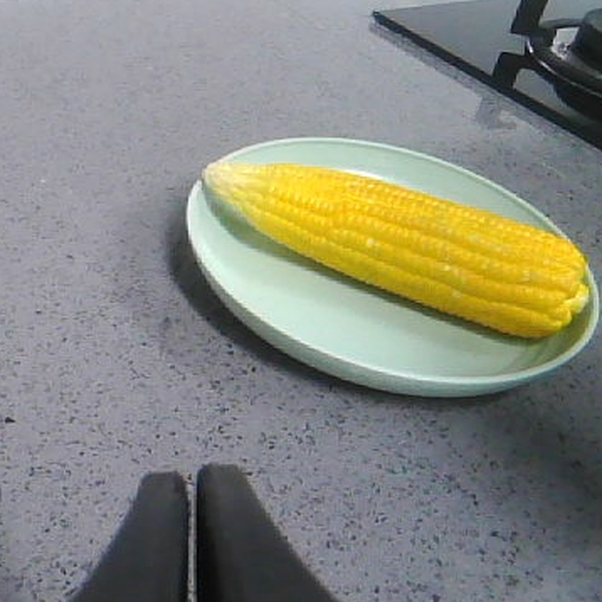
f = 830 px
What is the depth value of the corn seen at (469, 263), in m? About 0.36 m
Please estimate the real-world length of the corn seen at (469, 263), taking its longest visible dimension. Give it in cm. About 18 cm
